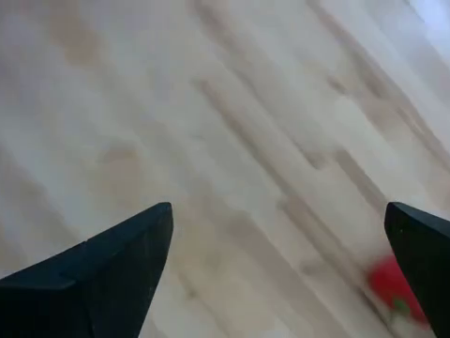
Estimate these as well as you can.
1. I need the approach-axis distance from the fingertips to the red pepper at (x=387, y=282). Report lengths in cm.
15.6 cm
2. For alignment with the red pepper at (x=387, y=282), what lateral step should the arm take in cm?
12.0 cm to the right
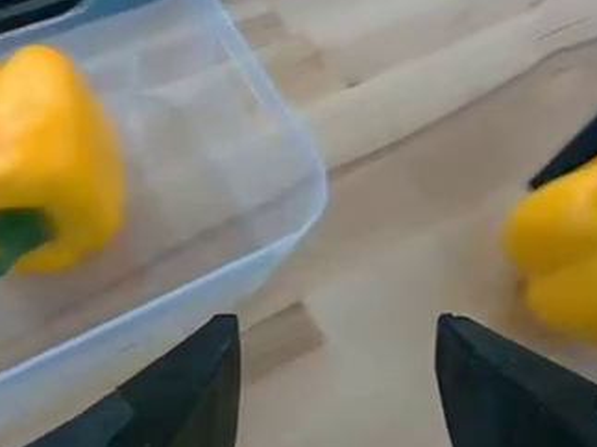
3. I need the approach-axis distance from the fingertips to the green stem at (x=15, y=228). Report lengths in cm.
10.1 cm
4. For alignment with the green stem at (x=15, y=228), what lateral step should the arm take in cm?
10.5 cm to the left
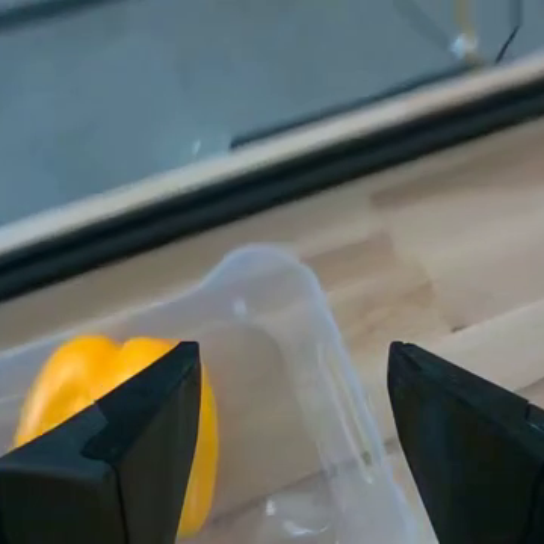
5. I need the approach-axis distance from the fingertips to the pepper. Report lengths in cm.
6.7 cm
6. For alignment with the pepper, what lateral step should the arm take in cm?
7.2 cm to the left
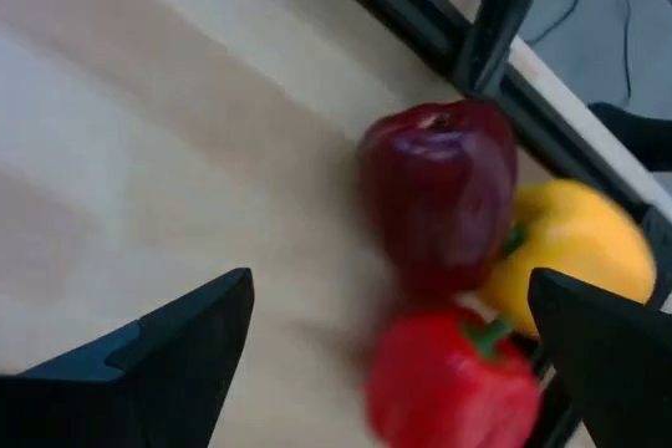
7. I need the approach-axis distance from the fingertips to the gripped yellow pepper at (x=576, y=235). Report lengths in cm.
6.7 cm
8. For alignment with the red pepper at (x=454, y=393), what lateral step should the arm take in cm?
2.8 cm to the right
